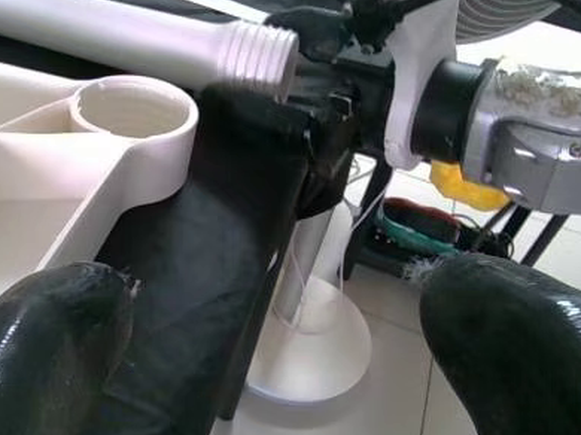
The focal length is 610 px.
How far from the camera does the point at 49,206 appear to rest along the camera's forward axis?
223mm

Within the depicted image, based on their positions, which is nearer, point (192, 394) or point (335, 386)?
point (192, 394)

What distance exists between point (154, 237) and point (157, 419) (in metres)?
0.085

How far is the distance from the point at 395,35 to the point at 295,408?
83.3 centimetres

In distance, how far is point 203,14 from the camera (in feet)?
1.534

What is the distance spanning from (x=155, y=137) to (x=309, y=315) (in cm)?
96.8

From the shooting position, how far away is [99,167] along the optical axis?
0.749ft

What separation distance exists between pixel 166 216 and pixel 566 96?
0.628 feet

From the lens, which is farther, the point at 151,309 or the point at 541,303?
the point at 151,309

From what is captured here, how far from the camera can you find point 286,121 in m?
0.304

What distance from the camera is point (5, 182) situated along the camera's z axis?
0.223 meters

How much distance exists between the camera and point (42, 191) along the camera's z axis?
22.5 centimetres

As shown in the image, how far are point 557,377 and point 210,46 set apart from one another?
0.901ft

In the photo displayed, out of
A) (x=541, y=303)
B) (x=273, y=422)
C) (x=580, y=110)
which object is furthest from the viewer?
(x=273, y=422)

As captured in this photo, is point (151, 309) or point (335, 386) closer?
point (151, 309)

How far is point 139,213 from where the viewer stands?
0.253m

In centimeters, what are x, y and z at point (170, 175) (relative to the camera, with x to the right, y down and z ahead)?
(-5.1, -1.8, 25.5)

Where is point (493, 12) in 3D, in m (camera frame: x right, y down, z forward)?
(0.175, -0.177, 0.561)

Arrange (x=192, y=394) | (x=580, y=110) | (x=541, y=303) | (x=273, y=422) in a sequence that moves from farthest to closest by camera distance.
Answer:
(x=273, y=422)
(x=580, y=110)
(x=192, y=394)
(x=541, y=303)

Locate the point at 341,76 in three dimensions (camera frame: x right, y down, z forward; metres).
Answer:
(0.027, -0.075, 0.335)

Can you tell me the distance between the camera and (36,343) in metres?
0.067

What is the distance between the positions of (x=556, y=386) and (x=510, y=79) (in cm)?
26.4

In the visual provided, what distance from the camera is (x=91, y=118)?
26.9 cm
